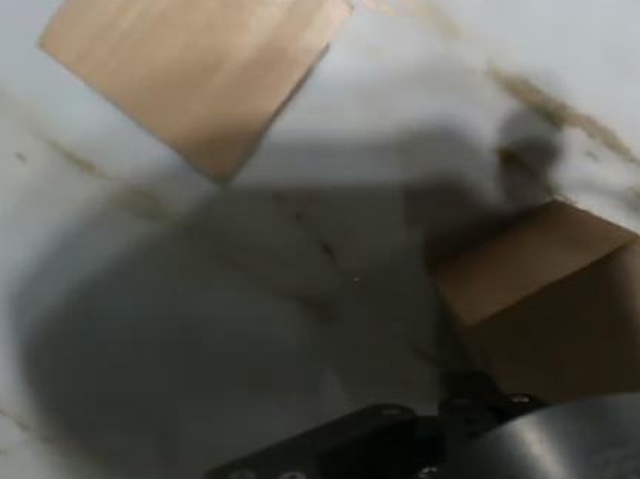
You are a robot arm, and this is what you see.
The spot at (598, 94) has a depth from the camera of 24.5 centimetres.
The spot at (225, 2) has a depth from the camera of 17.4 centimetres.
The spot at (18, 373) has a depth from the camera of 25.7 centimetres.
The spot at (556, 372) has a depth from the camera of 20.3 centimetres.
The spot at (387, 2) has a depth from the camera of 23.2 centimetres.
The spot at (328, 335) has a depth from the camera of 26.1 centimetres.
